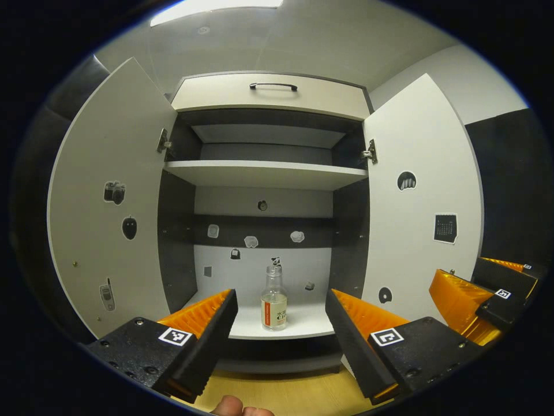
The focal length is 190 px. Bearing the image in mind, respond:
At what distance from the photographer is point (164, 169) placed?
354mm

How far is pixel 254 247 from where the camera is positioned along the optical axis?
1.966 feet

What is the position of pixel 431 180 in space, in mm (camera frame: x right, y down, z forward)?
(216, -45, 190)

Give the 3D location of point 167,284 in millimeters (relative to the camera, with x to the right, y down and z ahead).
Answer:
(-259, 200, 341)

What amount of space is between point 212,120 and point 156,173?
21.9 cm

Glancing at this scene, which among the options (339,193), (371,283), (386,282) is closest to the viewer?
(386,282)

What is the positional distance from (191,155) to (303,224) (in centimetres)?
44.4

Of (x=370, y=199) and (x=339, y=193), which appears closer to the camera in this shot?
(x=370, y=199)

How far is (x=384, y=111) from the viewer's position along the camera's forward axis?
28.5cm

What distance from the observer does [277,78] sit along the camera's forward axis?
363 mm

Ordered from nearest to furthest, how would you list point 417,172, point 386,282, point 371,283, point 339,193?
point 417,172 < point 386,282 < point 371,283 < point 339,193

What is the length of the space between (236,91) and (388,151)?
371mm

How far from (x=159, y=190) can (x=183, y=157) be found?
0.16 metres

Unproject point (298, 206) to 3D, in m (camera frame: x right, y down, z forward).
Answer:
(0.071, -0.006, 0.616)

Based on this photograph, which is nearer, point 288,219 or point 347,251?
point 347,251

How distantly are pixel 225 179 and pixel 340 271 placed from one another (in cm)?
46.2

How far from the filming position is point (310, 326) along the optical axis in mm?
373

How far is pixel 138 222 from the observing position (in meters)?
0.26

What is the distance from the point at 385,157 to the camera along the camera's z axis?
303mm

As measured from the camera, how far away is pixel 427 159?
0.19m

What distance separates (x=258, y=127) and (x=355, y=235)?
425 millimetres

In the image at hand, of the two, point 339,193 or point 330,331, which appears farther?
point 339,193

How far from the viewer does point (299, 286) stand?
59.8 cm
